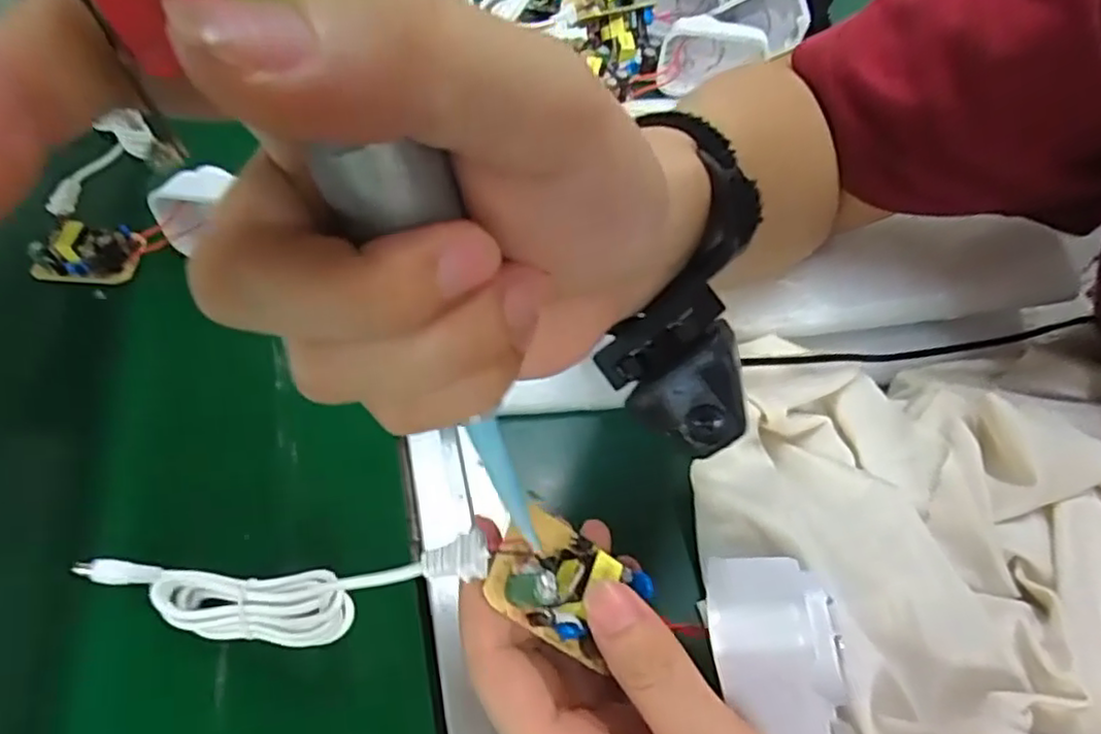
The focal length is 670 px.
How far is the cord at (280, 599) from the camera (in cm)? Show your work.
Opposite edges: (72, 571), (485, 540)
True size: about 15.7 cm
Apparent size = sqrt((485 - 72)^2 + (571 - 540)^2) = 414 px
Depth = focal length * true size / apparent size = 670 * 15.7 / 414 = 25.4 cm
